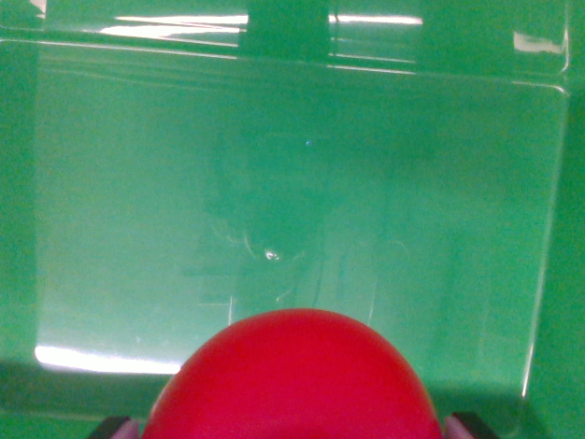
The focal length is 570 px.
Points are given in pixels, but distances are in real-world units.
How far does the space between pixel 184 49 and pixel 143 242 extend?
0.117 m

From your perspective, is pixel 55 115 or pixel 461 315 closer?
pixel 55 115

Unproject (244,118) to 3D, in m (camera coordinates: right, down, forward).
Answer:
(-0.028, -0.060, 0.338)

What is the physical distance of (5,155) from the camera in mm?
336

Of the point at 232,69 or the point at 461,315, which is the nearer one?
the point at 232,69

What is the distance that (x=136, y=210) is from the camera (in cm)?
34.4

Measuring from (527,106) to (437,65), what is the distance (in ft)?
0.196

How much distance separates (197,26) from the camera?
1.079 ft

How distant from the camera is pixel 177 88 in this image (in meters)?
0.334

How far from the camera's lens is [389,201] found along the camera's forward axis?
0.349m

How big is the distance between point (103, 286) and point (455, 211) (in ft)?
0.725

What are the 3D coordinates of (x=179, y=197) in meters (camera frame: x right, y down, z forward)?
(-0.068, -0.013, 0.344)

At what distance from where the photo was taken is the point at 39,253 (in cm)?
34.6

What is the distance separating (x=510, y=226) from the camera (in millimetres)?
355

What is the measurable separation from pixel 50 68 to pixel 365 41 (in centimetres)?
18.1

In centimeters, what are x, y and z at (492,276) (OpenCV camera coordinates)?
(12.6, 3.6, 35.9)

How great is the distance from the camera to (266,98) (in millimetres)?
337

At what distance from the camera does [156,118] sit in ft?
1.103

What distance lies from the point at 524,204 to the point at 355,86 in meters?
0.127

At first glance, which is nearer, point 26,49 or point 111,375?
point 26,49

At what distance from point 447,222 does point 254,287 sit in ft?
0.413
